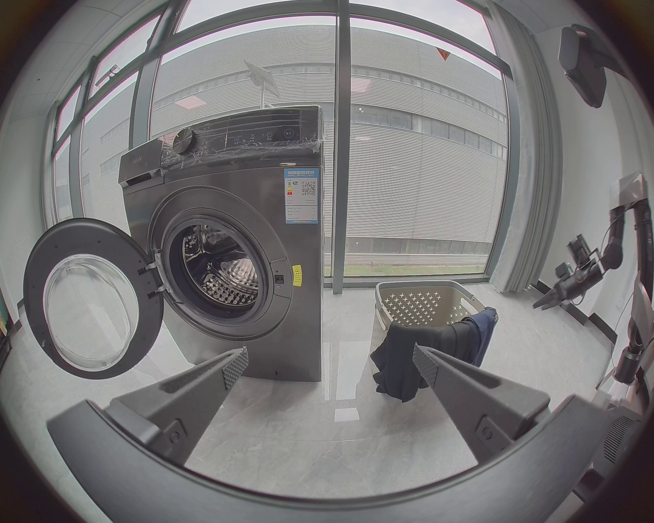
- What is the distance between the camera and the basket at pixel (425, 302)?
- about 0.676 metres
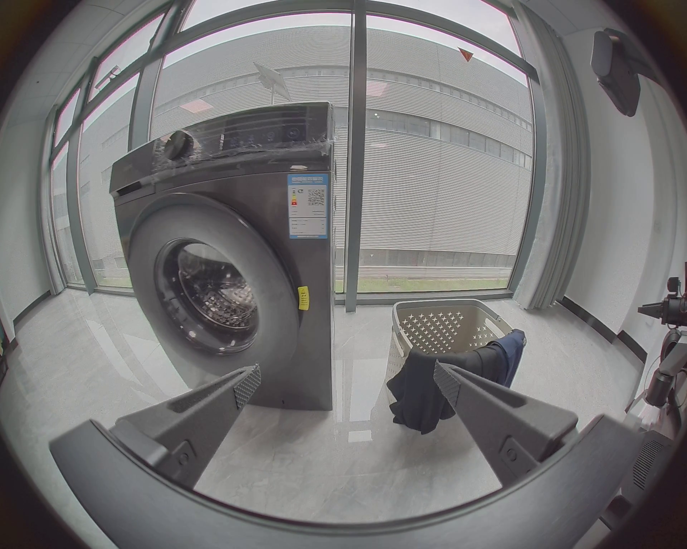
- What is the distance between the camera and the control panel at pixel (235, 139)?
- about 0.241 metres
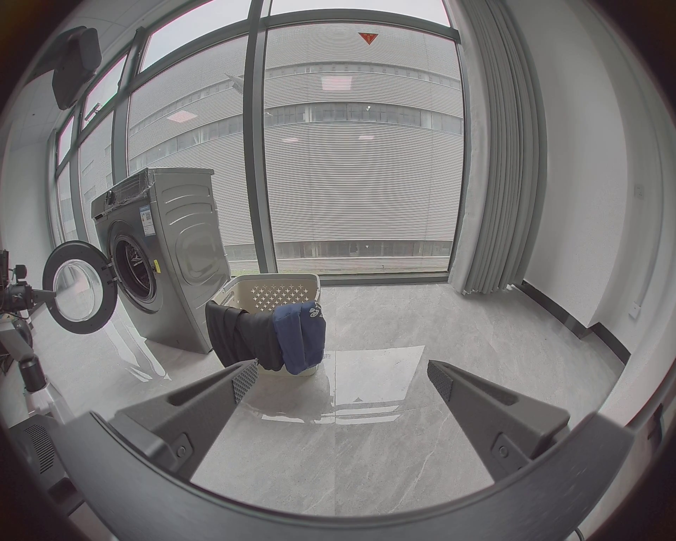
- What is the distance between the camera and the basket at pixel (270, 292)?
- about 0.775 metres
